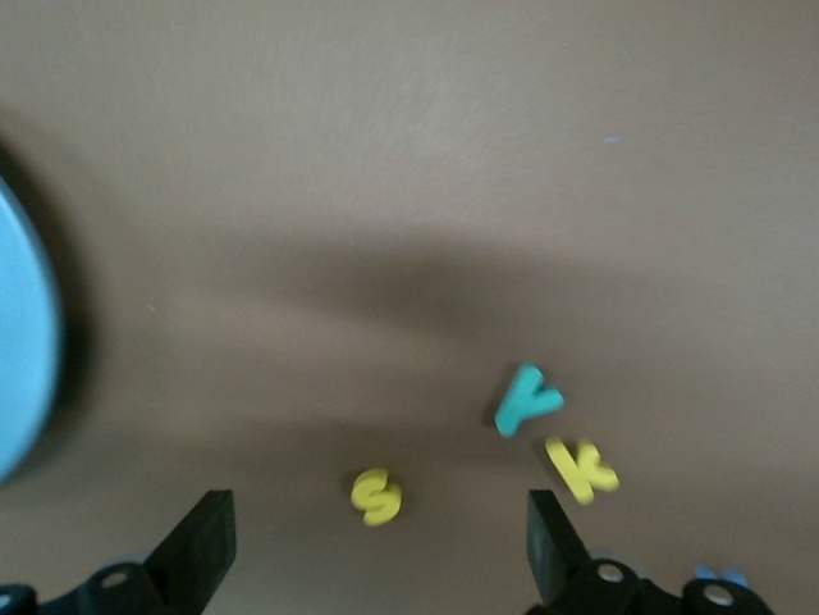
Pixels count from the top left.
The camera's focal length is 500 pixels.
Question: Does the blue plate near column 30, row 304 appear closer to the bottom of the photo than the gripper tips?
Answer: no

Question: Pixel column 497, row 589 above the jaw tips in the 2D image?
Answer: no

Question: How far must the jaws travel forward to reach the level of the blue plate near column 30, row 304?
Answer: 1.8 inches

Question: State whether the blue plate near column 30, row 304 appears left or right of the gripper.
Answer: left

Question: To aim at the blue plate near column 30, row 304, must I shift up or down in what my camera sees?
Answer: up

